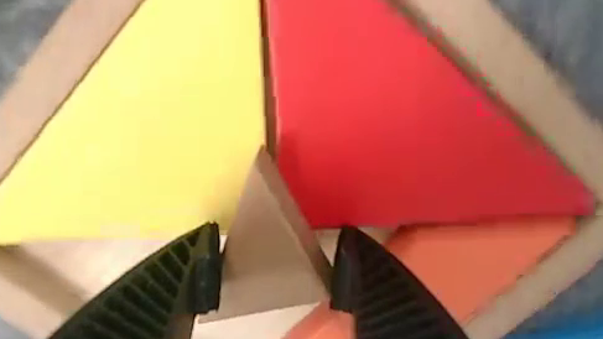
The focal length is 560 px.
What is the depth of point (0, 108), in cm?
11.6
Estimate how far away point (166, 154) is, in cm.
11.9
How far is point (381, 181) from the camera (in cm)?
12.0
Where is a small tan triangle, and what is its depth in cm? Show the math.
Position in the image: (276, 267)
Edges: (229, 233), (330, 268)
Span in pixels = √((330 − 229)² + (268 − 233)²) = 107 px
Physical span ≈ 2.2 cm
Depth = focal length × physical span / span in pixels = 560 × 2.2 / 107 = 11.5 cm
